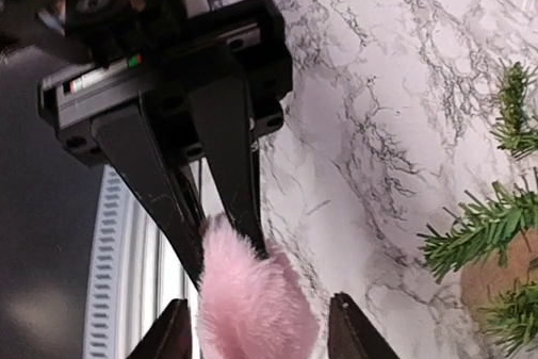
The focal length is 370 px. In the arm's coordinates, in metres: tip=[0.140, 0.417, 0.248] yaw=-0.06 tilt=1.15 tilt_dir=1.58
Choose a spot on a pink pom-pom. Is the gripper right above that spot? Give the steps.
Pink pom-pom: pixel (259, 328)
Where the gripper would land: (261, 317)
Error right in the image ≈ -0.002 m
Error up in the image ≈ -0.003 m
Image right, in the arm's axes = (cos(yaw), sin(yaw)) = (cos(-0.06), sin(-0.06)) = (0.998, -0.060)
Image up, in the arm's axes = (-sin(yaw), cos(yaw)) = (0.060, 0.998)
Move = error right × image right + error up × image up = -0.002 × (0.998, -0.060) + (-0.003) × (0.060, 0.998) = (-0.002, -0.003) m
Goal = tip + move = (0.140, 0.417) + (-0.002, -0.003) = (0.138, 0.414) m
Length of the move = √((-0.002)² + (-0.003)²) = 0.004 m
Lined up (within 0.02 m)? 0.004 < 0.02, so yes
